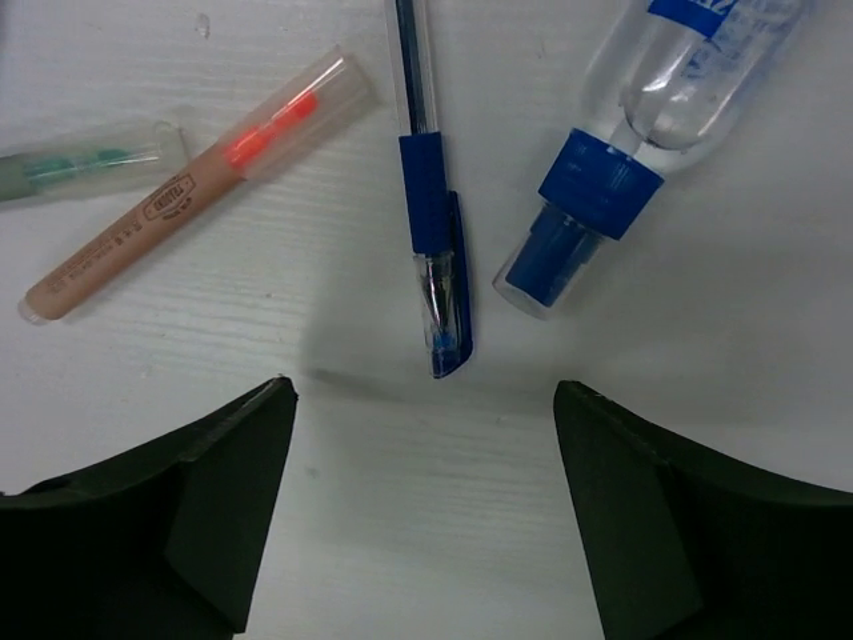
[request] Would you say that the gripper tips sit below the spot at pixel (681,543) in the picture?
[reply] No.
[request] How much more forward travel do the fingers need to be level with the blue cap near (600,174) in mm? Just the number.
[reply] 12
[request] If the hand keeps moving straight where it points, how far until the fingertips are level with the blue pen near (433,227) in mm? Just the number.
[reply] 21
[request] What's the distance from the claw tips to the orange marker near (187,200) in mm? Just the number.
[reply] 81
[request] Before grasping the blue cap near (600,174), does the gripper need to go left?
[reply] No.
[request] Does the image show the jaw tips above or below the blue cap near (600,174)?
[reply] Below.
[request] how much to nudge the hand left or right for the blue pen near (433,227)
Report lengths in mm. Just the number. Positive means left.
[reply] -3
